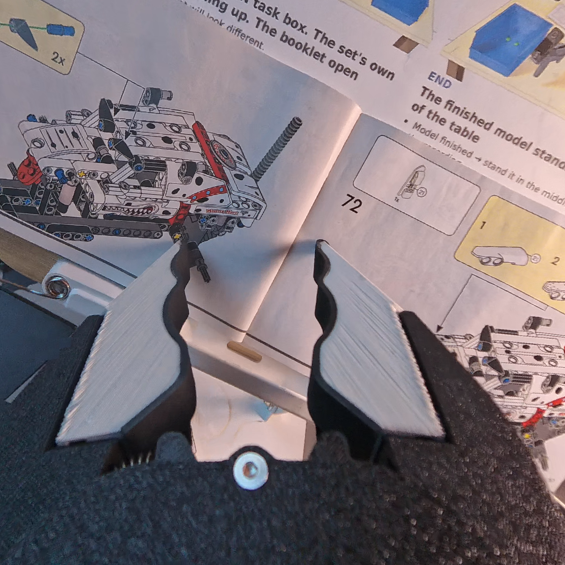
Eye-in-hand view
At what distance from the camera does point (15,47) appear? (in metres) Number only.
0.119
At what distance from the camera does point (202,85) appear? (in metres) Number only.
0.129
At what distance from the camera does point (228,115) appear? (in metres) Number only.
0.132
At what distance from the camera does point (372,321) appear? (in metres) Number only.
0.092
At what distance from the camera does point (537,465) appear? (in metres) Number only.
0.182
At what distance from the camera does point (239,243) appear? (in metres) Number only.
0.145
camera to point (450,164) distance pls
(in metres) Number only.
0.147
